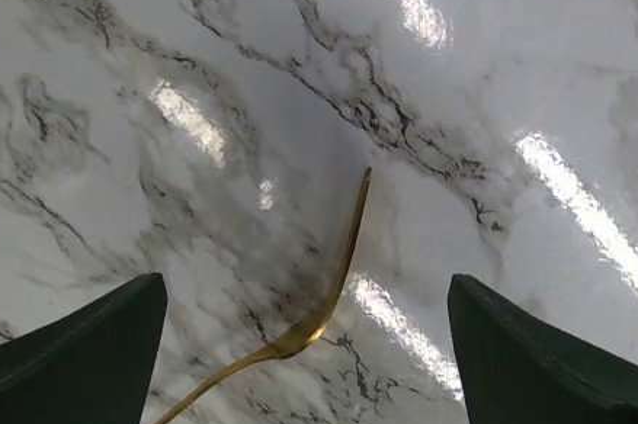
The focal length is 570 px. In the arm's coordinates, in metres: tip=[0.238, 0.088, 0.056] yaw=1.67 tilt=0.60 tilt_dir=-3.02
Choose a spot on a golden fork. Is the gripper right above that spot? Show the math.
Golden fork: pixel (307, 328)
Going straight down, the gripper lands at: (312, 239)
Offset right in the image ≈ -0.002 m
Offset up in the image ≈ -0.034 m
Image right, in the arm's axes = (cos(yaw), sin(yaw)) = (cos(1.67), sin(1.67)) = (-0.099, 0.995)
Image up, in the arm's axes = (-sin(yaw), cos(yaw)) = (-0.995, -0.099)
Move = offset right · image right + offset up · image up = -0.002 · (-0.099, 0.995) + (-0.034) · (-0.995, -0.099) = (0.034, 0.001) m
Target = tip + move = (0.238, 0.088) + (0.034, 0.001) = (0.272, 0.089) m
Length of the move = √(0.034² + 0.001²) = 0.034 m
Lined up (within 0.02 m)? 0.034 ≥ 0.02, so no
